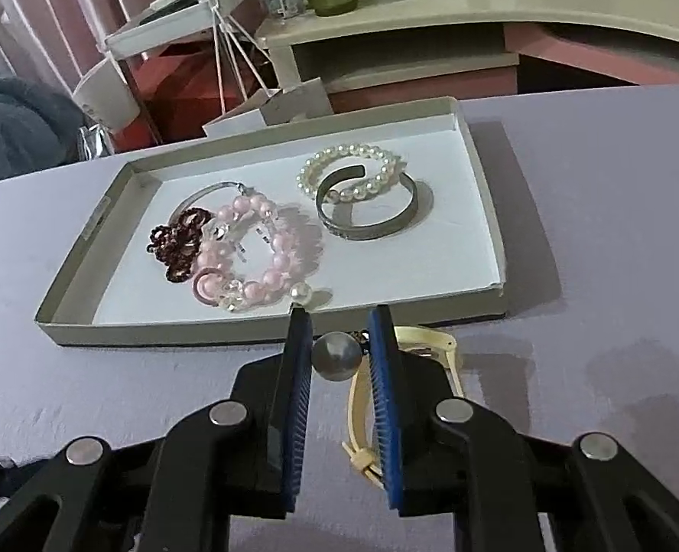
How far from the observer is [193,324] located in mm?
244

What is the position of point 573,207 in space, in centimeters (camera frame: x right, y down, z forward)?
(14.5, -3.8, 26.5)

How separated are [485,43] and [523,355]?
619 millimetres

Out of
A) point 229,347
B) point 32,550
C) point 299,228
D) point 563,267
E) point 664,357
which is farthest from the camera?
point 299,228

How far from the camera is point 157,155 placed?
1.277 ft

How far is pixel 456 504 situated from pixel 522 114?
0.344 metres

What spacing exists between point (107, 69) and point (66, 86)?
61.2cm

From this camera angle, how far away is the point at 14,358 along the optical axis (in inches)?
11.57

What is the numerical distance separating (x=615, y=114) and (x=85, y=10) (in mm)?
1109

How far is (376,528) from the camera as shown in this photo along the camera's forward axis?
177 millimetres

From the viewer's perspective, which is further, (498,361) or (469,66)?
(469,66)

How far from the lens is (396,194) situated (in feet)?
1.031

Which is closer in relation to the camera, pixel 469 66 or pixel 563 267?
pixel 563 267

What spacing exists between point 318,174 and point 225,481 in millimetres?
300

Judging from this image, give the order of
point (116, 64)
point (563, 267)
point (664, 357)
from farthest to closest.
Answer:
point (116, 64) → point (563, 267) → point (664, 357)

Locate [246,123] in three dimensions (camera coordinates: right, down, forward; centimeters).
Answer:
(-13.6, -21.8, 65.0)

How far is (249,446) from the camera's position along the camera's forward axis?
0.077 metres

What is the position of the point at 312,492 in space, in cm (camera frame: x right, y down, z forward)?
(-1.2, 9.7, 19.5)

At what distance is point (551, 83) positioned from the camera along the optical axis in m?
0.648

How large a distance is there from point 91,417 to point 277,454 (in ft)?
0.743

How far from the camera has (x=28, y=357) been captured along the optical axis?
29.1 cm

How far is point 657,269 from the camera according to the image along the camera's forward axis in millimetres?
218
